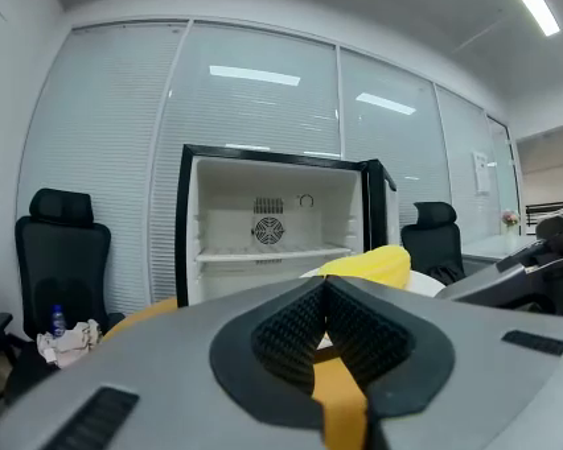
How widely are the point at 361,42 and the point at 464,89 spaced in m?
1.517

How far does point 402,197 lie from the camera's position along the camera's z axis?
3.894ft

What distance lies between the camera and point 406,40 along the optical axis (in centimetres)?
114.9

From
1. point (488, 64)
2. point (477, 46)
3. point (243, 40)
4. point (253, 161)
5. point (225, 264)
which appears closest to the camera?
point (253, 161)

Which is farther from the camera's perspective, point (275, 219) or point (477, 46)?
point (477, 46)

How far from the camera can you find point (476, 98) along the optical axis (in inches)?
54.01

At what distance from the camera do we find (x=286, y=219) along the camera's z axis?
60.9 centimetres

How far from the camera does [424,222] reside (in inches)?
37.65

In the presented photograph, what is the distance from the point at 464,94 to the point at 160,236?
3.060 m

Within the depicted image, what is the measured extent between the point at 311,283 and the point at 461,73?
3038mm

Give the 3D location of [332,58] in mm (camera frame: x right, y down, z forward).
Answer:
(314, -1170, 1061)

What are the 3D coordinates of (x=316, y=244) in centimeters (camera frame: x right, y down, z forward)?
(10.7, 6.4, 62.2)

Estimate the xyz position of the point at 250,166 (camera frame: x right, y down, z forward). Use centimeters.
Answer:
(-6.5, -11.5, 39.5)

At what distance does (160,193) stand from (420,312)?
3.727 ft

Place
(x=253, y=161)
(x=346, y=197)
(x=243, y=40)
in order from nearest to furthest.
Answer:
(x=253, y=161)
(x=346, y=197)
(x=243, y=40)

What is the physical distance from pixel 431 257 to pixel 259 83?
4.712 ft

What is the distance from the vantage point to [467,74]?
4.375ft

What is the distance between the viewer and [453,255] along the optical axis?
0.966 meters

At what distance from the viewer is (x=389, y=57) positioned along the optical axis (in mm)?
1133

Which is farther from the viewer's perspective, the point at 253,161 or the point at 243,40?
the point at 243,40

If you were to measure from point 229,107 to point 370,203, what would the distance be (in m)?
0.965

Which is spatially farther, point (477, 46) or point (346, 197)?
point (477, 46)

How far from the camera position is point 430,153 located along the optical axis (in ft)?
4.036
